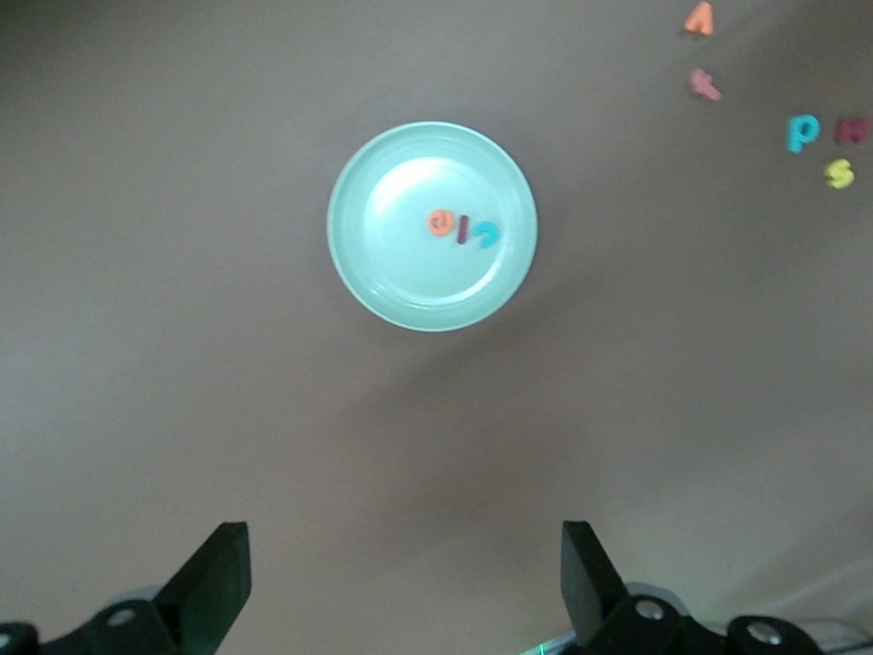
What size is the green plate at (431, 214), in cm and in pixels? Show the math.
True size ≈ 19.8 cm
Edges: (328, 227), (536, 227)
Size in the image = 536 − 328 = 208 px
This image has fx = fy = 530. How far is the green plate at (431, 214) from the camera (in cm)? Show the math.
Distance from the camera = focal length × true size / size in the image = 530 × 19.8 / 208 = 50.5 cm
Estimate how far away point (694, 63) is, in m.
0.485
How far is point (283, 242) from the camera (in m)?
0.530
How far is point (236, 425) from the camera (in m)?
0.583
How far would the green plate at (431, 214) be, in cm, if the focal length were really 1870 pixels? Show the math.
Distance from the camera = focal length × true size / size in the image = 1870 × 19.8 / 208 = 178.0 cm
